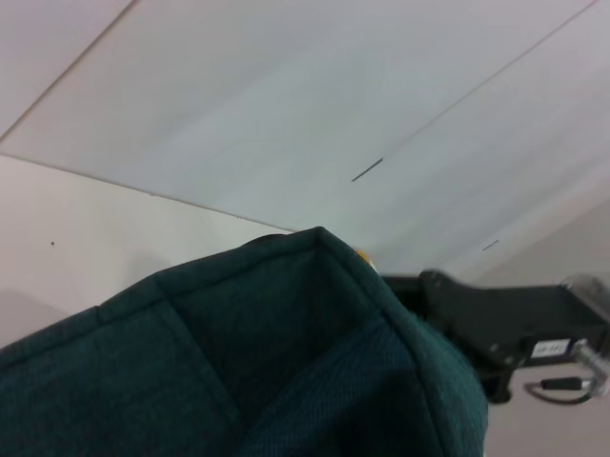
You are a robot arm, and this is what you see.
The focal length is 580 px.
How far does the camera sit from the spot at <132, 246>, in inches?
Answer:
Roughly 17.3 in
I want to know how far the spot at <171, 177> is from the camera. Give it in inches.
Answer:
Roughly 19.3 in
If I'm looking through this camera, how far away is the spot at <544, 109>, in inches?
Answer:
Roughly 28.2 in
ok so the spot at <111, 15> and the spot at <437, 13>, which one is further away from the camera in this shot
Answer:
The spot at <437, 13>
